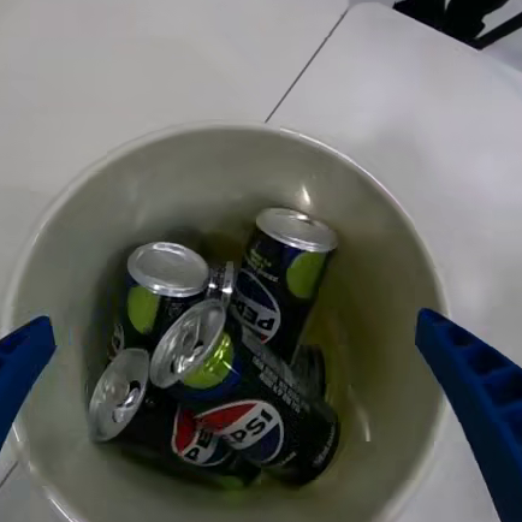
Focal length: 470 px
The span of the can located at 229,381 along its longest direction is 110 millimeters.
The real width of the can located at 229,381 is roughly 50 millimeters.
The range from the camera to the can located at 229,381 is 233 millimeters.
